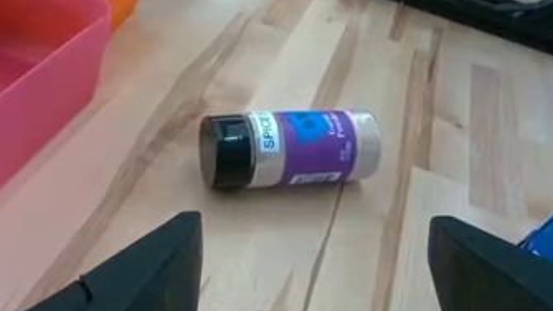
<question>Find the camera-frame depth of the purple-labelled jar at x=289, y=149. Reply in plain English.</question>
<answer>The camera sees the purple-labelled jar at x=289, y=149 at a depth of 32.1 cm.</answer>
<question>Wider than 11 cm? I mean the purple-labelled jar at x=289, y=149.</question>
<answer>No.</answer>
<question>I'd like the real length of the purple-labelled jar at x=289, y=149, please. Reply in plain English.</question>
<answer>Tip to tip, the purple-labelled jar at x=289, y=149 measures about 11.4 cm.</answer>
